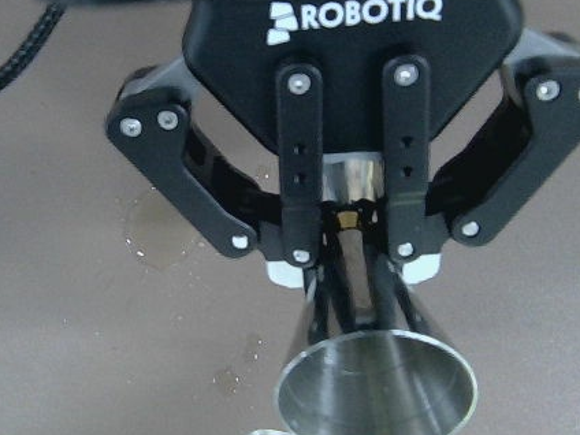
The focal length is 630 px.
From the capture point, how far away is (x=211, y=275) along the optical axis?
32.5 centimetres

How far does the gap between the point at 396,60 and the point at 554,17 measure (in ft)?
0.754

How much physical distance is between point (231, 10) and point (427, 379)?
0.098 metres

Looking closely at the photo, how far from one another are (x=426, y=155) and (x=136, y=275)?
210mm

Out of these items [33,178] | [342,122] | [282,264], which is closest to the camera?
[342,122]

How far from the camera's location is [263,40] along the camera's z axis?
5.51 inches

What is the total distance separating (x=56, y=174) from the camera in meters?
0.322

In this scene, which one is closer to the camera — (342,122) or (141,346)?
(342,122)

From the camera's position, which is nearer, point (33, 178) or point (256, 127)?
point (256, 127)

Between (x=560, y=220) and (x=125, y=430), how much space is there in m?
0.246

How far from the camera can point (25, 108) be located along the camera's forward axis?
0.321 metres

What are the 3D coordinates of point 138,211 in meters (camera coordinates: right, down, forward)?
(-0.079, -0.003, 0.324)

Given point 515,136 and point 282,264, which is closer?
point 515,136

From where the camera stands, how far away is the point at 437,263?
0.179m

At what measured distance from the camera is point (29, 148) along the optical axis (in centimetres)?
32.2

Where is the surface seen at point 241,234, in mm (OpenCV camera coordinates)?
(-13, 5, 171)

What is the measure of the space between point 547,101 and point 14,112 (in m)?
0.269

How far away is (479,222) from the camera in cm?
16.6

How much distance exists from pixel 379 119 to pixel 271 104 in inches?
1.02

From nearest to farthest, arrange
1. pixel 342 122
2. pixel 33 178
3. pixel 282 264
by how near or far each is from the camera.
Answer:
pixel 342 122, pixel 282 264, pixel 33 178

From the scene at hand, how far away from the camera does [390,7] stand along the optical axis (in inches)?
5.30

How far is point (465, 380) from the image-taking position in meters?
0.148

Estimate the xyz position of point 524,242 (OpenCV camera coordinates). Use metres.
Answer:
(0.117, 0.013, 0.330)
